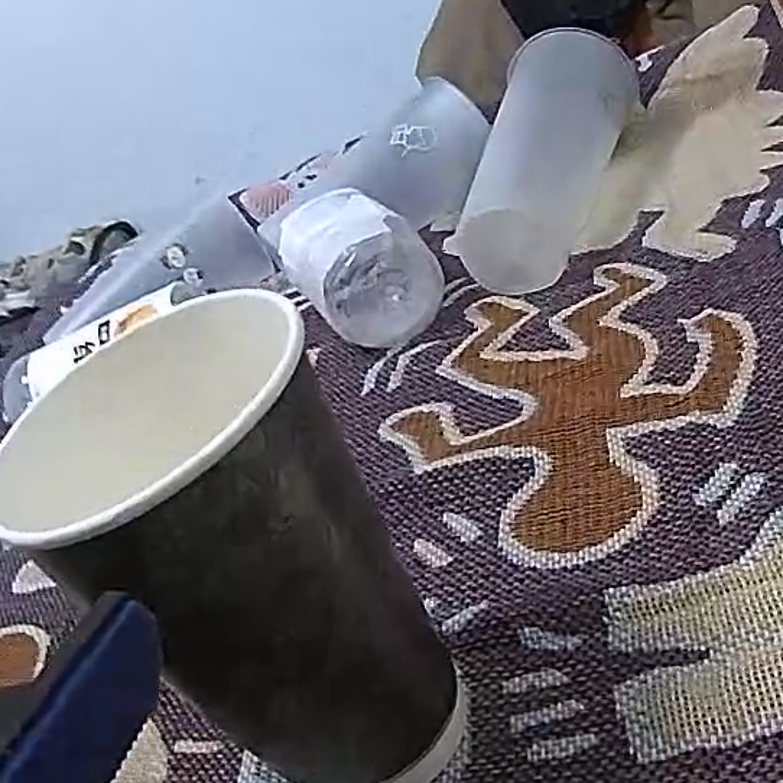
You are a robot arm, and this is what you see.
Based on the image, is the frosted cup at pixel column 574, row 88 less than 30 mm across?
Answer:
No
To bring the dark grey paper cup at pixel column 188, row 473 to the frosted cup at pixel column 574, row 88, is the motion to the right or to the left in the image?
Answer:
Right
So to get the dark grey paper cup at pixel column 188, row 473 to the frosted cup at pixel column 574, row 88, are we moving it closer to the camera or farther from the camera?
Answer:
Farther
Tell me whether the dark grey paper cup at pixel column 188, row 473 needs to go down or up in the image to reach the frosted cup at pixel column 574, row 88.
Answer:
Up
